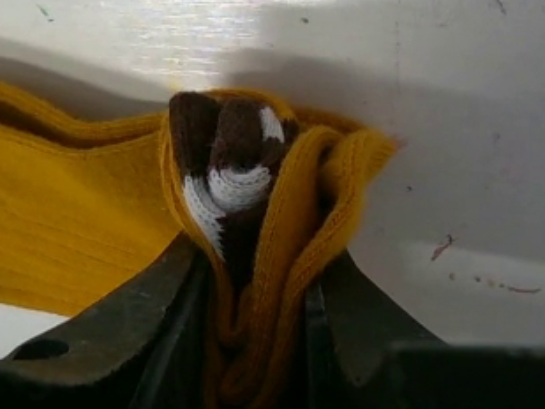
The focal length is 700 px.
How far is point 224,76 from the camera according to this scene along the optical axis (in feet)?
0.457

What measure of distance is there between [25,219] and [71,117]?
40 millimetres

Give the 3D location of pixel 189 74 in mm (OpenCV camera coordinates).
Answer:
(-17, -27, 142)

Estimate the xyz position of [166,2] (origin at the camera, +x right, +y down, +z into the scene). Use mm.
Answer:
(-21, -39, 132)

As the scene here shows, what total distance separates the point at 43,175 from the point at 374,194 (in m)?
0.079

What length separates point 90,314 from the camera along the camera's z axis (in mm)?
85

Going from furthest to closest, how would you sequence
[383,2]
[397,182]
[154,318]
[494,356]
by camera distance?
[397,182] → [383,2] → [154,318] → [494,356]

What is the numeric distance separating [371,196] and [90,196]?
6.7 centimetres

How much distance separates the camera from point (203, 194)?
0.120m

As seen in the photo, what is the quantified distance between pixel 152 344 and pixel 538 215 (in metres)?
0.086

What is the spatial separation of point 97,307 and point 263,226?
35 millimetres

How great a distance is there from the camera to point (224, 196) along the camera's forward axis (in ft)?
0.386

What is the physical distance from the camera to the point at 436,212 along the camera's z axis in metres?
0.142

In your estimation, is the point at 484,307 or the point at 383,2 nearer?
the point at 383,2

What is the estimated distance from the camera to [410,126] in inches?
5.16

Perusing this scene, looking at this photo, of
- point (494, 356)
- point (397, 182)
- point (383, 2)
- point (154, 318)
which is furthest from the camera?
point (397, 182)

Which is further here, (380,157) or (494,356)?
(380,157)

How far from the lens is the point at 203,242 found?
0.392 feet

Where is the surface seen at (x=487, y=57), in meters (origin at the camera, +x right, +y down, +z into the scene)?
(0.037, -0.025, 0.116)

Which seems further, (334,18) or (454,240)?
(454,240)

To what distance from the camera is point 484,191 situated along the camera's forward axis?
0.135 m

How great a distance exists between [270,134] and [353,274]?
1.14 inches

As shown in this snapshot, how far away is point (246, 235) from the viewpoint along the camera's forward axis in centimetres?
11.9
